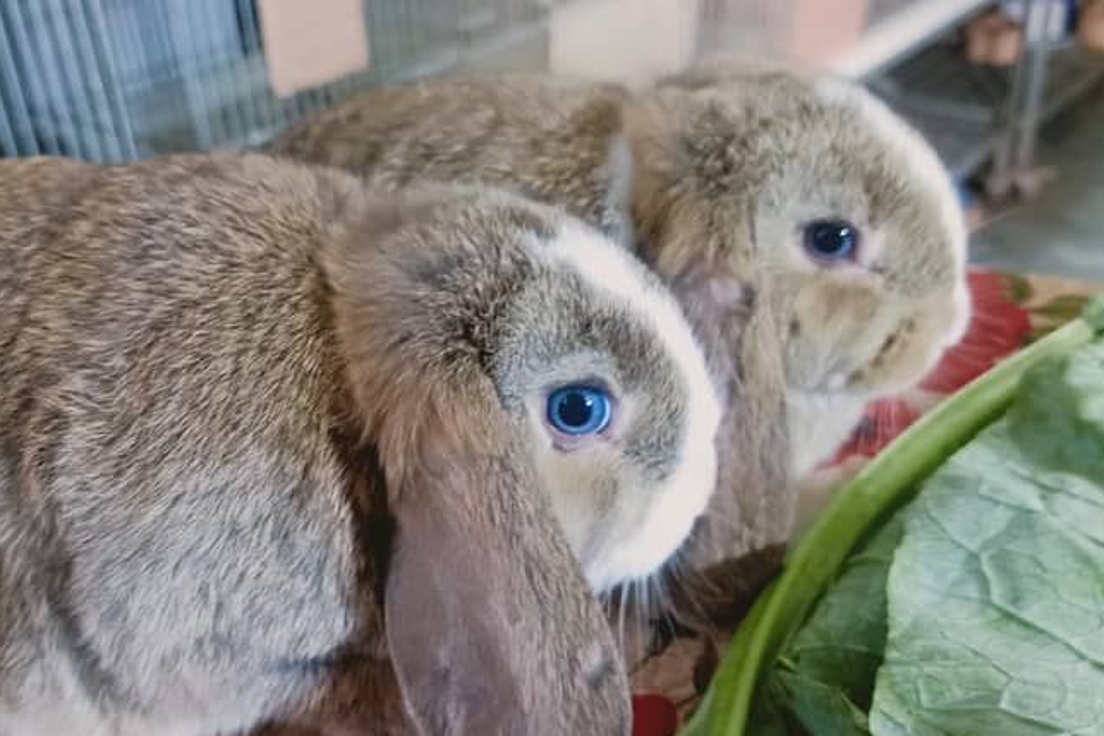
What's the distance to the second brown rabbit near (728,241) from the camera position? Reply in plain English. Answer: 65.4cm or so.
